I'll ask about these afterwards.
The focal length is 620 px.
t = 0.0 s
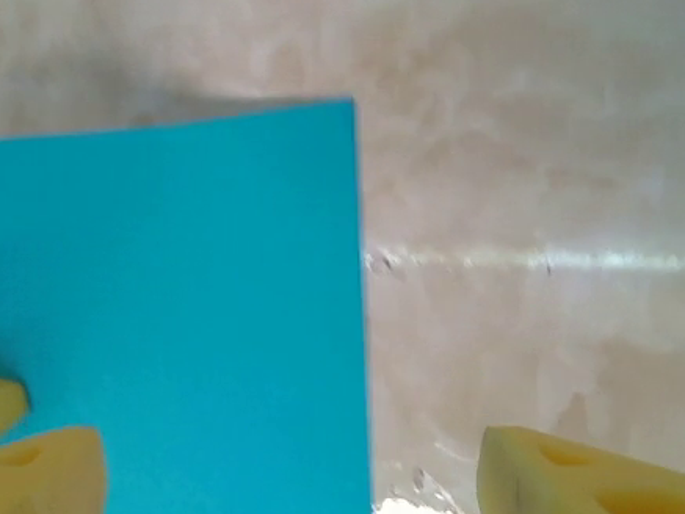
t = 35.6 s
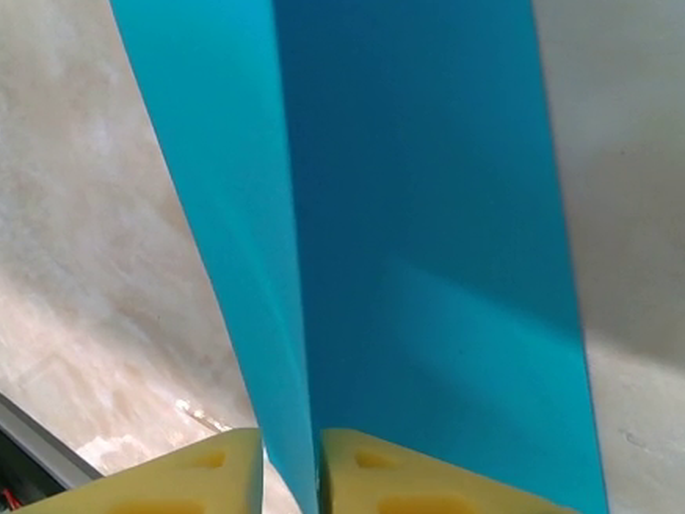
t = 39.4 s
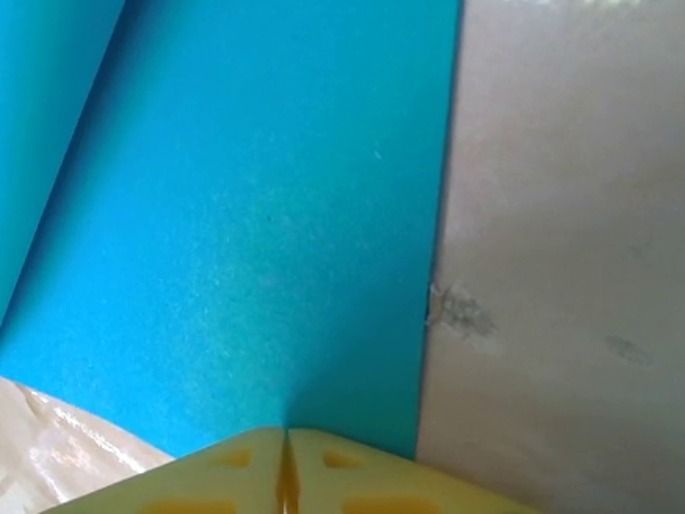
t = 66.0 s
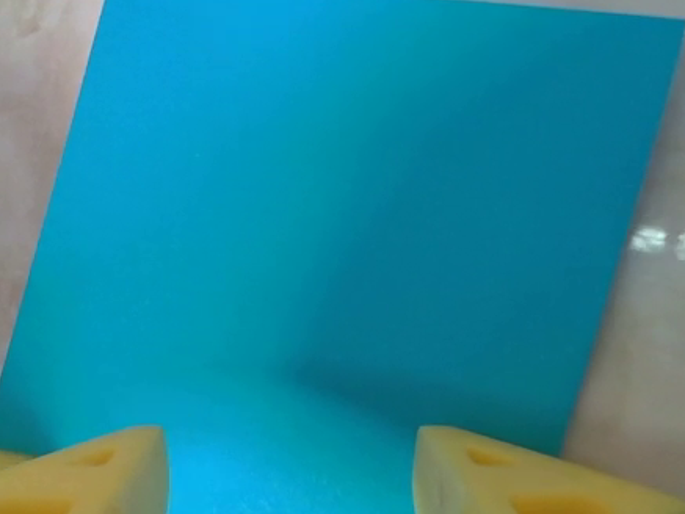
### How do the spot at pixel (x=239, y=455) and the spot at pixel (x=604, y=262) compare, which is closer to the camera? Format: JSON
{"value": "spot at pixel (x=604, y=262)"}

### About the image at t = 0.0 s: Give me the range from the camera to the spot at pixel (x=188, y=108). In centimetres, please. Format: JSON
{"value_cm": 28.2}

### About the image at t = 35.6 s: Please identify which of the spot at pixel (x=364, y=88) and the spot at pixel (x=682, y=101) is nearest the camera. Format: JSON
{"value": "spot at pixel (x=682, y=101)"}

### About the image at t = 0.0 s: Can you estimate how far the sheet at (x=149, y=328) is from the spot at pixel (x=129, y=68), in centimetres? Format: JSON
{"value_cm": 14.8}

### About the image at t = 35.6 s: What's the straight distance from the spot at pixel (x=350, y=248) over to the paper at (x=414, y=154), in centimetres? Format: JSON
{"value_cm": 2.5}

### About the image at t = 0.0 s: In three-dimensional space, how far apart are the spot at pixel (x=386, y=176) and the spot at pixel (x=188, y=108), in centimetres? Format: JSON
{"value_cm": 11.5}

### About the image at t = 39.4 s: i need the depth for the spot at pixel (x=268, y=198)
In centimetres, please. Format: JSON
{"value_cm": 7.5}

